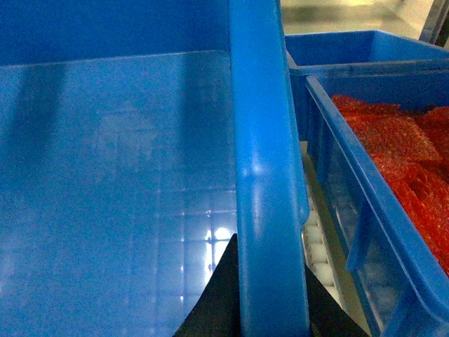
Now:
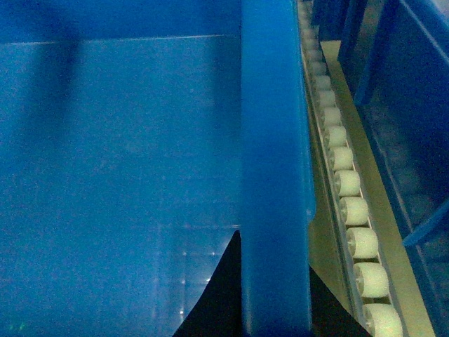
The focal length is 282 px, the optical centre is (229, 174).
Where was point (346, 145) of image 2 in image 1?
[315, 210]
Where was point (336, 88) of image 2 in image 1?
[308, 172]
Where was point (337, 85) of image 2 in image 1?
[309, 170]
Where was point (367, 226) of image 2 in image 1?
[331, 265]
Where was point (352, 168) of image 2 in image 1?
[319, 225]
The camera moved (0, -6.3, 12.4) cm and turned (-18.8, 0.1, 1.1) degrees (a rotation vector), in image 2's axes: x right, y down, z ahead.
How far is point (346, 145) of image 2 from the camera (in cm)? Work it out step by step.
In image 1: (315, 210)
Lens distortion: small
Corrected for the turn = (315, 210) rotated by (18.8, -0.1, -1.1) degrees = (315, 115)
Shift in x = 315 - 346 = -31 px
Pixels from centre = 315 - 229 = 86 px
Depth = (focal length * move right - pixels from centre * move ahead) / shift = (282 * 0 - 86 * 12.4) / (-31) = (0 - 1066.4) / (-31) = -1066.4 / (-31) = 34.4 cm
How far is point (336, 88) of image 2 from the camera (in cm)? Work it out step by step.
In image 1: (308, 172)
Lens distortion: small
Corrected for the turn = (308, 172) rotated by (18.8, -0.1, -1.1) degrees = (311, 74)
Shift in x = 311 - 336 = -25 px
Pixels from centre = 311 - 229 = 82 px
Depth = (focal length * move right - pixels from centre * move ahead) / shift = (282 * 0 - 82 * 12.4) / (-25) = (0 - 1016.8) / (-25) = -1016.8 / (-25) = 40.7 cm
